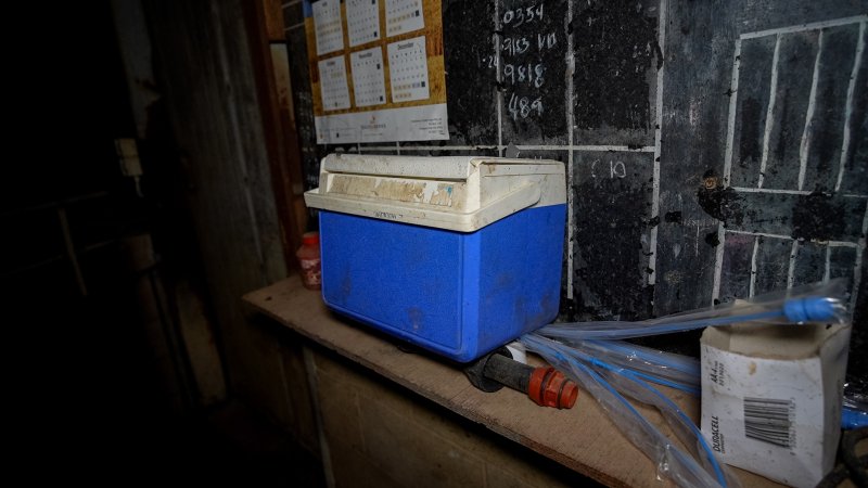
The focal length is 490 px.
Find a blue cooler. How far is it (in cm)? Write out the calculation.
Location: (442, 247)
Opposite edges: (320, 230), (561, 260)
Size in the image = sqrt((561 - 320)**2 + (260 - 230)**2) = 243 px
Actual size ~ 32.2 cm
Distance = focal length * actual size / size in the image = 490 * 32.2 / 243 = 64.9 cm
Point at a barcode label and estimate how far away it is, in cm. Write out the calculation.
Location: (769, 421)
Opposite edges: (744, 405), (794, 436)
Size in the image = sqrt((794 - 744)**2 + (436 - 405)**2) = 59 px
Actual size ~ 5.8 cm
Distance = focal length * actual size / size in the image = 490 * 5.8 / 59 = 48.2 cm
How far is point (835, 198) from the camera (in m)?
0.542
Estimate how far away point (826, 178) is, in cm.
54.4
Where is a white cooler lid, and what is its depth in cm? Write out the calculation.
Location: (437, 189)
Opposite edges: (305, 193), (565, 189)
Size in the image = sqrt((565 - 305)**2 + (193 - 189)**2) = 260 px
Actual size ~ 33.7 cm
Distance = focal length * actual size / size in the image = 490 * 33.7 / 260 = 63.5 cm
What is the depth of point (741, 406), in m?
0.498
